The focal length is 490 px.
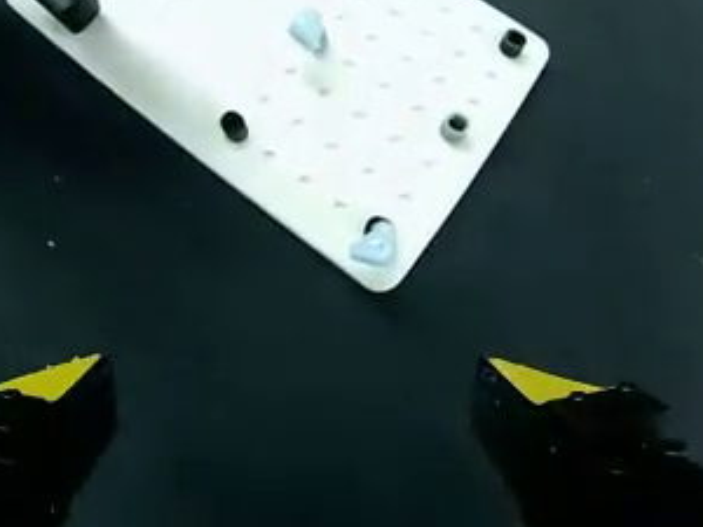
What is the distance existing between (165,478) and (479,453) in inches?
5.60

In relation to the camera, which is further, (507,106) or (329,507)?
(507,106)

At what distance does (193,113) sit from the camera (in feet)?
0.72

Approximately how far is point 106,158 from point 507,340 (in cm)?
21.2

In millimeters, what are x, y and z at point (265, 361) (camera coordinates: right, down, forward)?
(-36, 44, 212)

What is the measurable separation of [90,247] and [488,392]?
19.5cm

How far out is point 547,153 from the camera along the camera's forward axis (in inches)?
9.07

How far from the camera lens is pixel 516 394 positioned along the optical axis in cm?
9.1

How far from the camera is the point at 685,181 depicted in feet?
0.76

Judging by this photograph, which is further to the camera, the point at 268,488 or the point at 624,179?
the point at 624,179

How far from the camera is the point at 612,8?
0.25 m

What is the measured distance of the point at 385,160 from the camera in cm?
21.8

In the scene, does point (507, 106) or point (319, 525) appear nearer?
point (319, 525)

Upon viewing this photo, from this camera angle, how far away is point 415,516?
0.675 feet

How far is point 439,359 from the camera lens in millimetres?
215

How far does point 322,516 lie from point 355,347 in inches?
3.17

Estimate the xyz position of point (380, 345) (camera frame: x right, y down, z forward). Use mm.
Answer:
(13, 36, 215)
